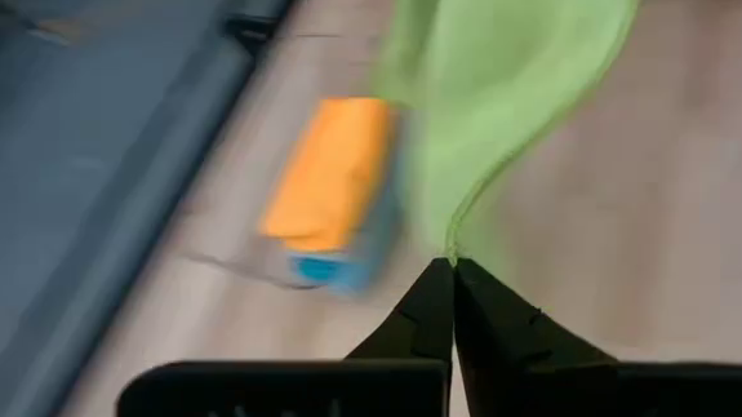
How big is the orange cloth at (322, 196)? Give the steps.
Real span ~ 16.1 cm
Edges: (298, 249), (369, 99)
Span in pixels = sqrt((369 - 298)**2 + (249 - 99)**2) = 166 px
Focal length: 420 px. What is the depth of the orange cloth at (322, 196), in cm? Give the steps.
Distance = focal length * real span / span in pixels = 420 * 16.1 / 166 = 40.7 cm
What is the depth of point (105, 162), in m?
1.96
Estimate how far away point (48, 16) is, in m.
2.67
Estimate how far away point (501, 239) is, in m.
0.41
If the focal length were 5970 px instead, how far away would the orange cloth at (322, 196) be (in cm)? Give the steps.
Distance = focal length * real span / span in pixels = 5970 * 16.1 / 166 = 579.0 cm
